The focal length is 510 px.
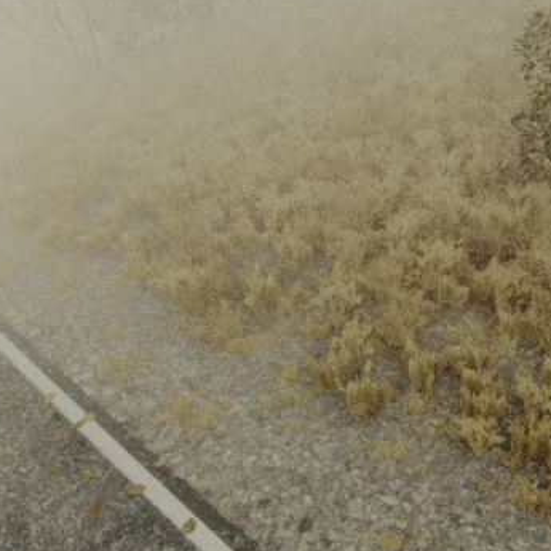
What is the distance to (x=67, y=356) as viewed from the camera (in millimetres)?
6358

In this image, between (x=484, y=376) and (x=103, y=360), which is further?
(x=103, y=360)

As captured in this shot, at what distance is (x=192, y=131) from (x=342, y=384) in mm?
8004

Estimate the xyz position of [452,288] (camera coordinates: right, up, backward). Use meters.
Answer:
(1.98, -0.18, -5.73)

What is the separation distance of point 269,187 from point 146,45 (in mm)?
12033

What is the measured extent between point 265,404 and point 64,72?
16.6 m

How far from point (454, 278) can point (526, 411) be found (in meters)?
2.33

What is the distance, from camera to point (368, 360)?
4.84 meters

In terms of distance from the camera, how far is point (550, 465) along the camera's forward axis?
3.83 m

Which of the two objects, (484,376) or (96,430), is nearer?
(484,376)

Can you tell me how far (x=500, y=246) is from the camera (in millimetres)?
6434

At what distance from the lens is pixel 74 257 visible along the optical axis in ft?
27.1

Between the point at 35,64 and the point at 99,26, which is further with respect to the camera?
the point at 35,64

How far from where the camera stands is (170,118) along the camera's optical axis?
473 inches

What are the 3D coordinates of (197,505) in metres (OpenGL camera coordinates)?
(-0.67, -1.98, -4.13)

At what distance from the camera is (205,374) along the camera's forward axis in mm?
5598

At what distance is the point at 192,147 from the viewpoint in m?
10.9

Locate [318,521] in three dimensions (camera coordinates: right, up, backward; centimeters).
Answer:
(35, -201, -388)

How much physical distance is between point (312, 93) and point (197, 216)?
535 cm

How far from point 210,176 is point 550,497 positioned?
793 centimetres

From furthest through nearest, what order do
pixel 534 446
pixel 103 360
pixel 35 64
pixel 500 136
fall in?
pixel 35 64
pixel 500 136
pixel 103 360
pixel 534 446

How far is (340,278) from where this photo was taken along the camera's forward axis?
597cm

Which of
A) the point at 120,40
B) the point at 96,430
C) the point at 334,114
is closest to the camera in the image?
the point at 96,430
